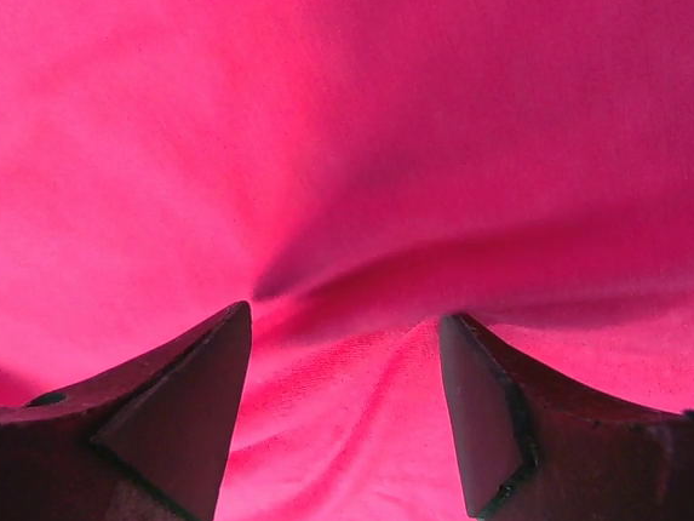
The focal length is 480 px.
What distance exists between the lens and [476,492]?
0.329 ft

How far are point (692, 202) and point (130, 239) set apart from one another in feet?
0.529

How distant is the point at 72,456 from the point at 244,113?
8.8 centimetres

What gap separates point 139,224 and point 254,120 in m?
0.060

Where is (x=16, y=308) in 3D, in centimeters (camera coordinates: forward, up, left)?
(19.3, -1.9, 13.3)

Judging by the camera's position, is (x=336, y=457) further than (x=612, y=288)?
Yes

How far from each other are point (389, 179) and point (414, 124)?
0.017 m

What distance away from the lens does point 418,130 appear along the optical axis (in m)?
0.112

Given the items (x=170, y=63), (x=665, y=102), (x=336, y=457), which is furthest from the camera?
(x=336, y=457)

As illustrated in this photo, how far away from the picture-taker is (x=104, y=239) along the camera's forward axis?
0.163 metres

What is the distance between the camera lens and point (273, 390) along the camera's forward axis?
6.83 inches

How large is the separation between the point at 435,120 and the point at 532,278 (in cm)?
5.0

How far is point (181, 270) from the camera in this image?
0.538 feet

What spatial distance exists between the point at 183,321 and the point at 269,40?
0.107 metres

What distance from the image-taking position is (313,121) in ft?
0.384

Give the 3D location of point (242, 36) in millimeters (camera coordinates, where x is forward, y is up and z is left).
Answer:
(111, 52, 24)

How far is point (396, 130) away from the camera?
4.45 inches

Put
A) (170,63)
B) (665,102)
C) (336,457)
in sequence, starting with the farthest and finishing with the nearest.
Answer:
1. (336,457)
2. (170,63)
3. (665,102)

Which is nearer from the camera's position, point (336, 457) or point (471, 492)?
point (471, 492)

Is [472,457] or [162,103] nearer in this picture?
[472,457]

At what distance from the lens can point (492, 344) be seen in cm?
10.5

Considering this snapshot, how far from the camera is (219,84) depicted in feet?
0.390

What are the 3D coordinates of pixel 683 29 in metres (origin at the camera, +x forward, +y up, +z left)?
(0.088, 0.044, -0.065)
